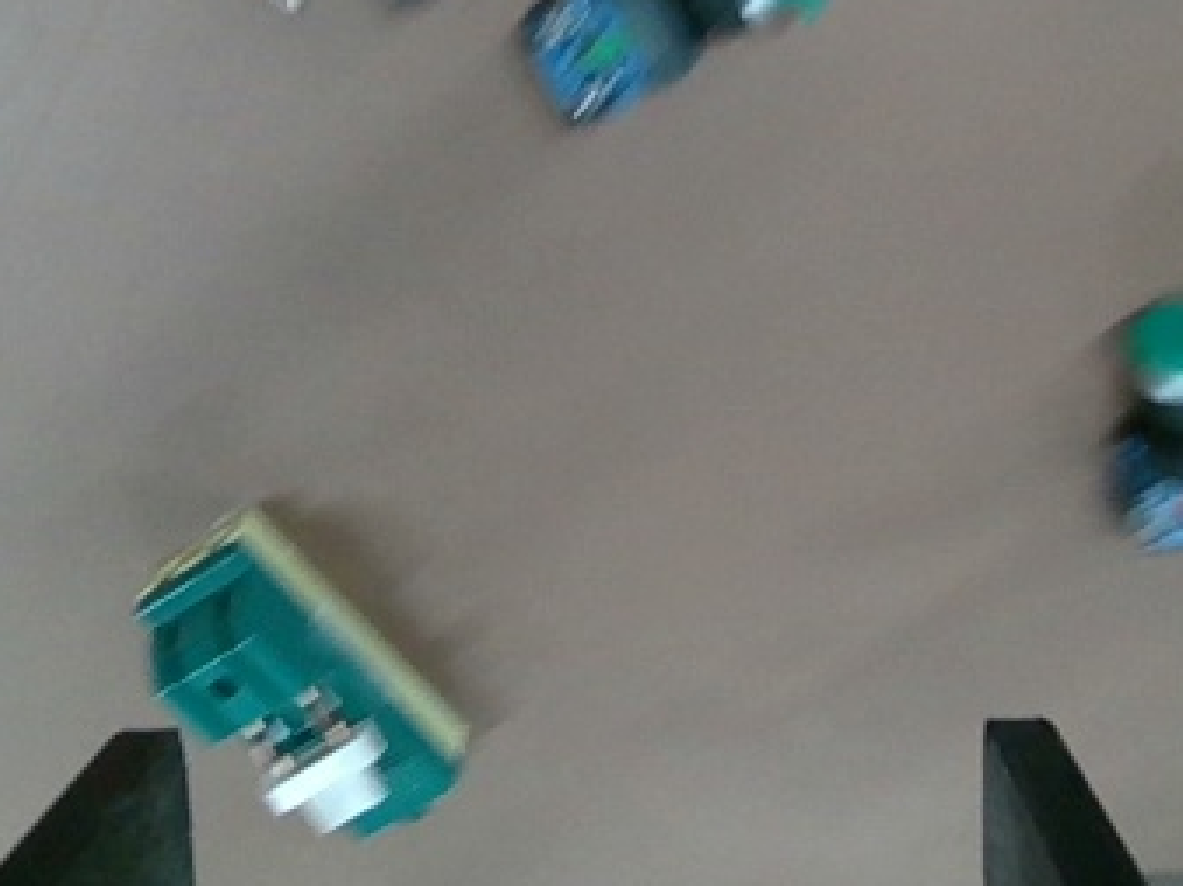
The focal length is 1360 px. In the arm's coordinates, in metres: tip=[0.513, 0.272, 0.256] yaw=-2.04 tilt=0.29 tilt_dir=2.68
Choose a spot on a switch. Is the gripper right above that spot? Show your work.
Switch: at (292, 681)
Going straight down, the gripper lands at: (625, 114)
Error right in the image ≈ -0.109 m
Error up in the image ≈ -0.170 m
Image right, in the arm's axes = (cos(yaw), sin(yaw)) = (cos(-2.04), sin(-2.04)) = (-0.452, -0.892)
Image up, in the arm's axes = (-sin(yaw), cos(yaw)) = (0.892, -0.452)
Move = error right × image right + error up × image up = -0.109 × (-0.452, -0.892) + (-0.170) × (0.892, -0.452) = (-0.102, 0.174) m
Goal = tip + move = (0.513, 0.272) + (-0.102, 0.174) = (0.411, 0.446) m
Distance to move = √((-0.102)² + 0.174²) = 0.202 m
Lined up (within 0.02 m)? 0.202 ≥ 0.02, so no
